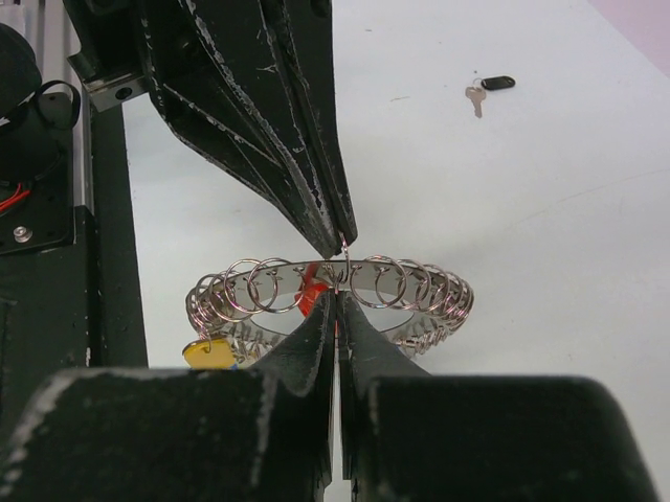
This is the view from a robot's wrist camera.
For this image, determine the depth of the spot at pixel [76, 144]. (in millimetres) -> 416 millimetres.
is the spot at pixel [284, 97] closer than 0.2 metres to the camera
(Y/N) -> Y.
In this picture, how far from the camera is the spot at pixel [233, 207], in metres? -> 0.396 metres.
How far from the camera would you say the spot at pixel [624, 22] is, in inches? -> 23.6 inches.
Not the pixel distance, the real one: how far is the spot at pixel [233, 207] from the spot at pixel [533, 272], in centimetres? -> 29.2 centimetres.
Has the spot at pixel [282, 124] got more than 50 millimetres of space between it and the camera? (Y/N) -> Y.
